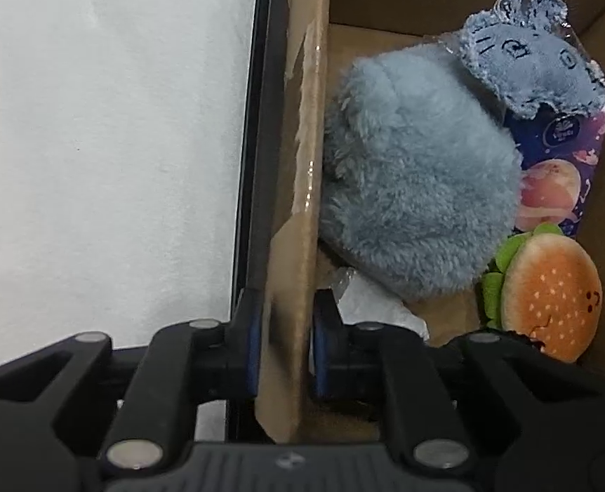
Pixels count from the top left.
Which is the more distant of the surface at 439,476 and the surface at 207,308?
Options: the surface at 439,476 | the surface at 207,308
the surface at 207,308
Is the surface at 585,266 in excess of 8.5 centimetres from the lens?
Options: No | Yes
Yes
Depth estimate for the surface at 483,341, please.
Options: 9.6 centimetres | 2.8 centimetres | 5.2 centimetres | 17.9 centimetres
9.6 centimetres
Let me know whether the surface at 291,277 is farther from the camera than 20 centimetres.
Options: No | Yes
No
